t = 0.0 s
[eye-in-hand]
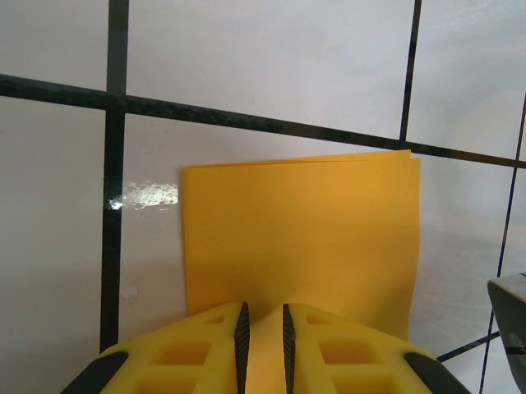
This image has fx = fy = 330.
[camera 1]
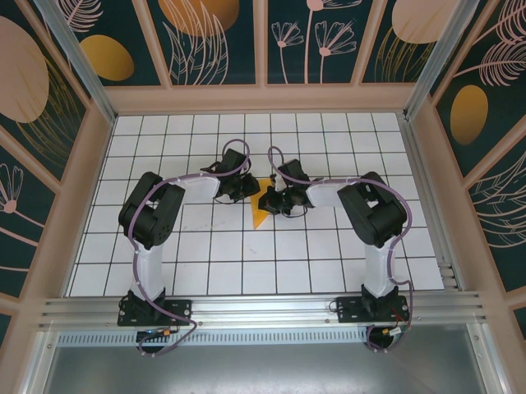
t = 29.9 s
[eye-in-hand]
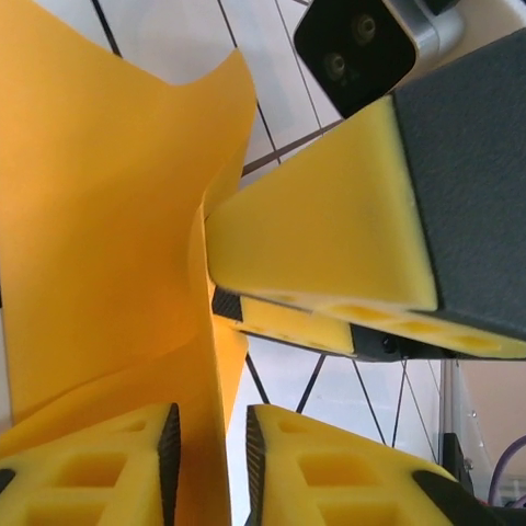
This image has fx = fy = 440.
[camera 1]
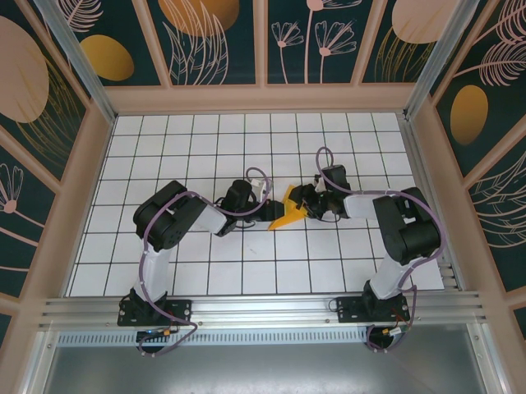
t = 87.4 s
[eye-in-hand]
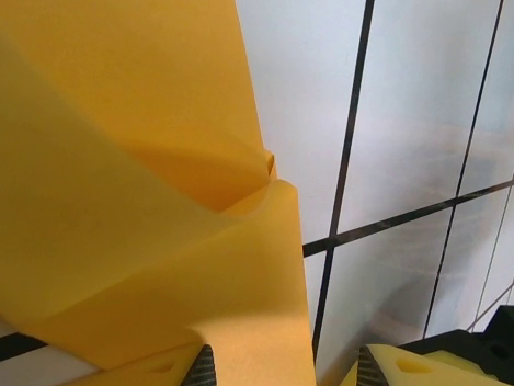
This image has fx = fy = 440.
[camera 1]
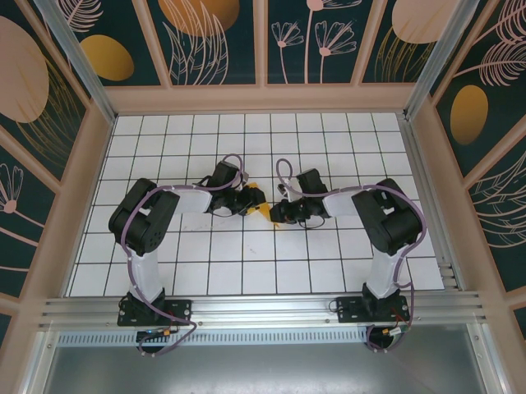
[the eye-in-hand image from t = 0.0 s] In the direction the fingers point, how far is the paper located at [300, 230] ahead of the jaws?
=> The along-axis distance from the fingertips to the paper located at [300, 230] works out to 18 mm.
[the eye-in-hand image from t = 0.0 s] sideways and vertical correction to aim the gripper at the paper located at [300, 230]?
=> The sideways and vertical offset from the gripper's axis to the paper located at [300, 230] is 11 mm right and 18 mm up.
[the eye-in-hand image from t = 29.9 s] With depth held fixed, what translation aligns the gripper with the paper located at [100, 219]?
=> The horizontal and vertical correction to target the paper located at [100, 219] is 30 mm left and 32 mm up.
